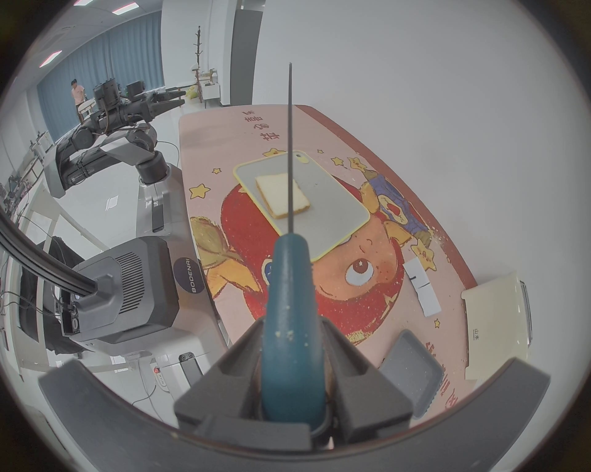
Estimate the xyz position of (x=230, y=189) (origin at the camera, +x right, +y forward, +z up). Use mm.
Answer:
(-123, 286, 89)

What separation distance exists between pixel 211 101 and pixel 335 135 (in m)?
3.272

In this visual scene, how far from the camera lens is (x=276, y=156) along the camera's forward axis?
0.362m

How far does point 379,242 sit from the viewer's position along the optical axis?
0.294 m

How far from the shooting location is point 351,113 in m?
0.502

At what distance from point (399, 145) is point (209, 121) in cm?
62.4

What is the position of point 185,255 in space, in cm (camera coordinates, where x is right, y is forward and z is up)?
(-22.2, 28.5, -4.0)

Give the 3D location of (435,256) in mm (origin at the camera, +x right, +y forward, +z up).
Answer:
(347, 315, -51)

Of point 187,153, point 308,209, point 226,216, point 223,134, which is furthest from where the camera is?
point 223,134

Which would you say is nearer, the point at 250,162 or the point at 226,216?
the point at 226,216

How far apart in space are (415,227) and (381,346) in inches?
11.85

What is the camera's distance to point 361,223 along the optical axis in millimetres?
305

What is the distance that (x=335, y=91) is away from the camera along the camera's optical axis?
50.9cm

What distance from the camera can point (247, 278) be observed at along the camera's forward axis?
212 mm

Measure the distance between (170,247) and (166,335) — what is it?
0.165 m

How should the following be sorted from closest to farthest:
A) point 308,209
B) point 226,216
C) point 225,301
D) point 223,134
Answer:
point 225,301
point 226,216
point 308,209
point 223,134

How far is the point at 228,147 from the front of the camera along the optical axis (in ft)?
1.159

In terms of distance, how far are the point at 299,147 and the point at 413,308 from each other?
46.0 centimetres

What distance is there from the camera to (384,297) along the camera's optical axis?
0.237 meters

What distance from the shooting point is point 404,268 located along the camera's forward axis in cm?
27.1

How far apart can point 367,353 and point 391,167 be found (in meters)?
0.537

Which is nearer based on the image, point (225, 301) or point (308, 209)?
point (225, 301)

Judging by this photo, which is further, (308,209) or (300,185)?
(300,185)
